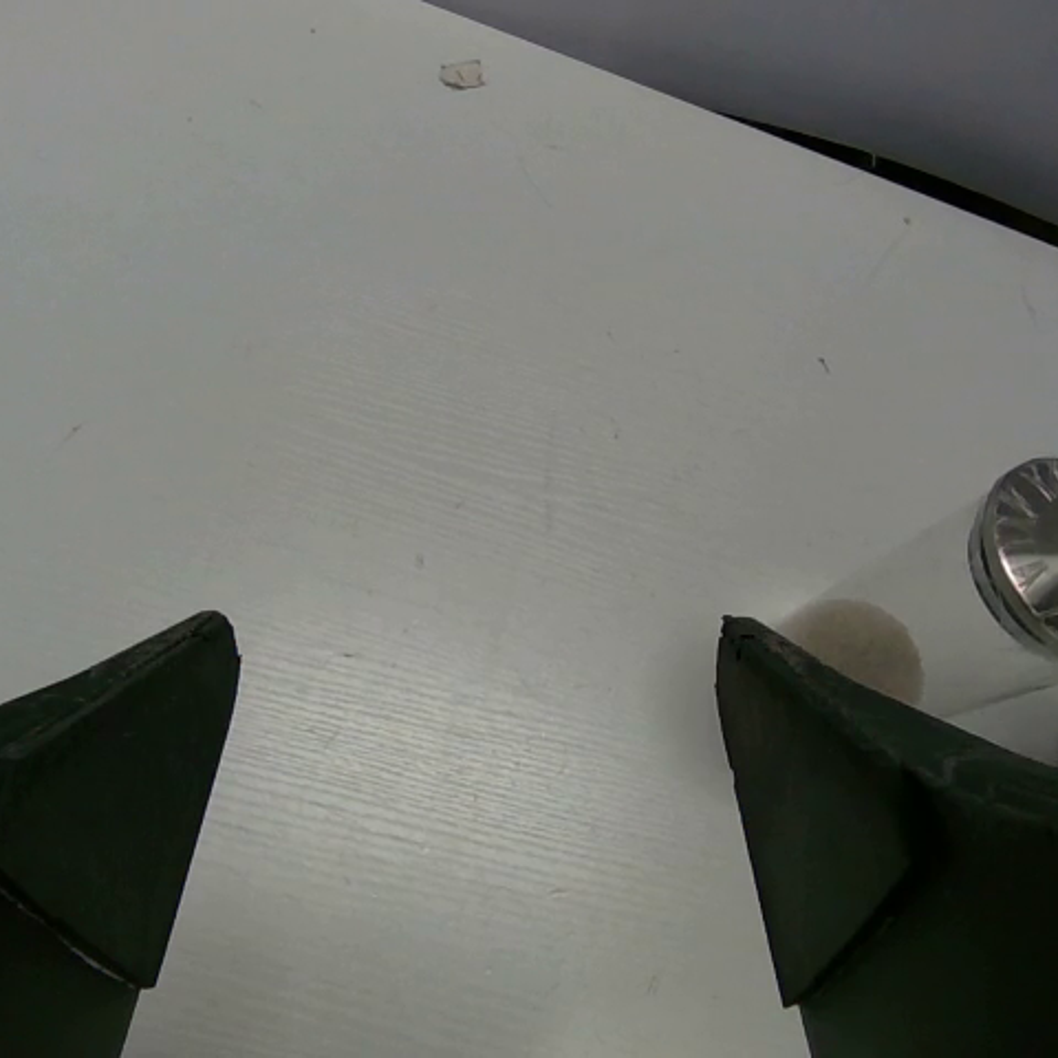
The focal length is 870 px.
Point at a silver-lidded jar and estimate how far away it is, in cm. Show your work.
Location: (1045, 585)
Opposite edges: (938, 523), (1044, 686)
Apparent size = sqrt((1044 - 938)^2 + (686 - 523)^2) = 194 px
Physical size: about 5.9 cm
Distance from the camera = focal length * physical size / apparent size = 870 * 5.9 / 194 = 26.5 cm
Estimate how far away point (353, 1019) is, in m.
0.298
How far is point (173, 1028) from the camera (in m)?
0.285
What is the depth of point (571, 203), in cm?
47.9
